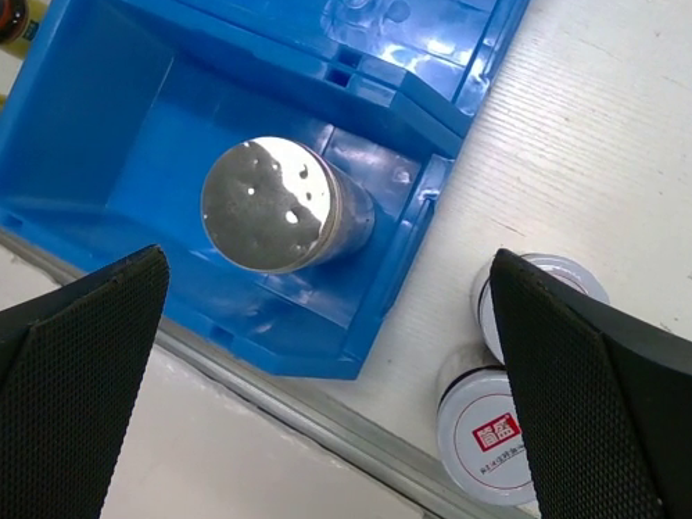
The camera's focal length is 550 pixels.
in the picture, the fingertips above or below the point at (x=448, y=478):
above
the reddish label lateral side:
right
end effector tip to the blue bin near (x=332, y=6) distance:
28.5 cm
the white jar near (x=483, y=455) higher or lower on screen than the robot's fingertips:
lower
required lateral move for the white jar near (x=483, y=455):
right
